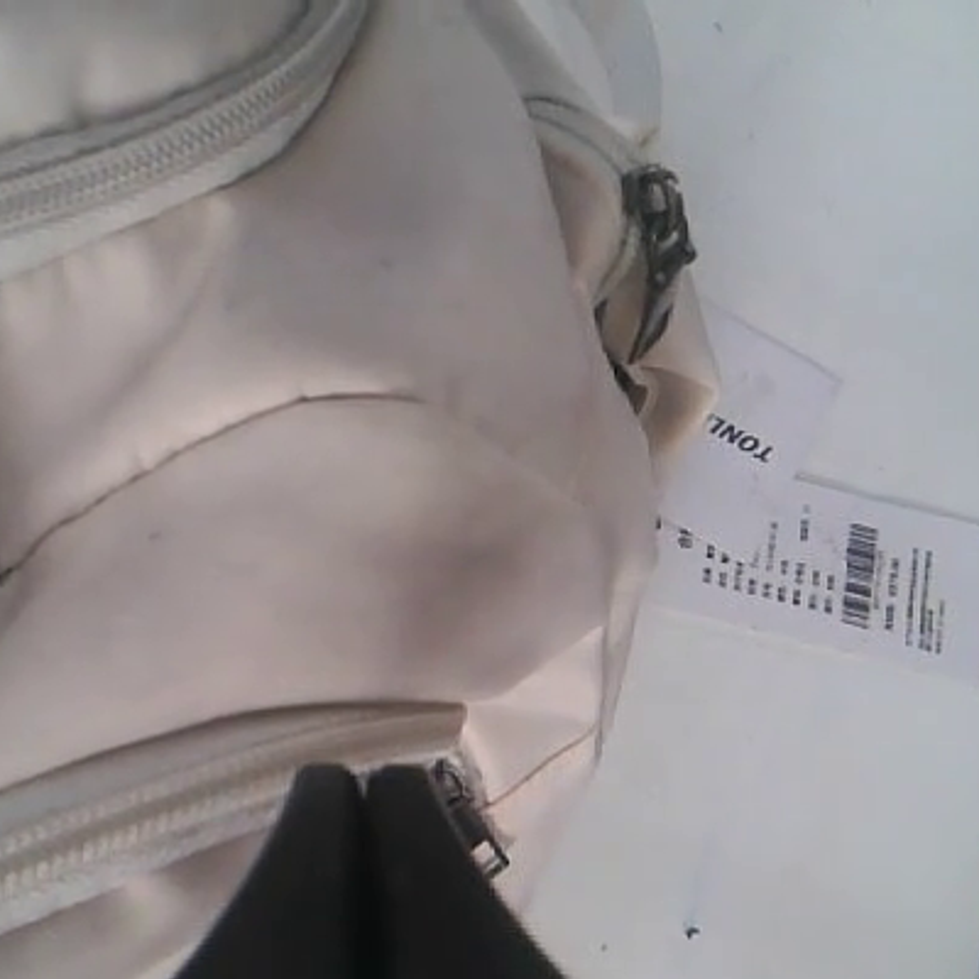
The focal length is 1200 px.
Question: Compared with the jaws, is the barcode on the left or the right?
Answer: The answer is right.

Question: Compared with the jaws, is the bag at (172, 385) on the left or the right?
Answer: The answer is left.

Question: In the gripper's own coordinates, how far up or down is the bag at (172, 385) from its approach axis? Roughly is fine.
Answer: Shift 0.04 m up.

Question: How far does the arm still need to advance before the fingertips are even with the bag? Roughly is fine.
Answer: 0.04 m forward.

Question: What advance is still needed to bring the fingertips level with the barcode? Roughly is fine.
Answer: The barcode is 0.23 m ahead.

